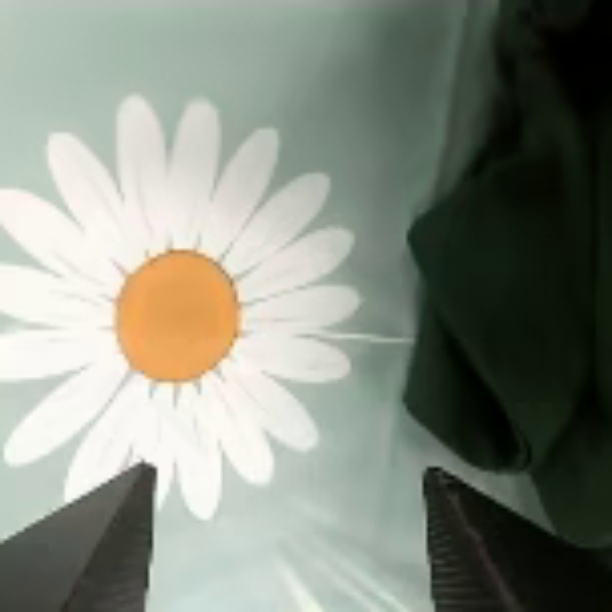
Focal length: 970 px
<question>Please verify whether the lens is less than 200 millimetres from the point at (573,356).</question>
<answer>No</answer>
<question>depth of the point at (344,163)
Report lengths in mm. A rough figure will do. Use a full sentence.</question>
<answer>The depth of the point at (344,163) is 296 millimetres.</answer>
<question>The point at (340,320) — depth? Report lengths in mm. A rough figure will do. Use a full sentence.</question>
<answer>The distance between the lens and the point at (340,320) is 304 millimetres.</answer>
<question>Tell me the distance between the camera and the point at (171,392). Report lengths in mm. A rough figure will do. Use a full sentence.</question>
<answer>The estimated depth of the point at (171,392) from the camera is 279 millimetres.</answer>
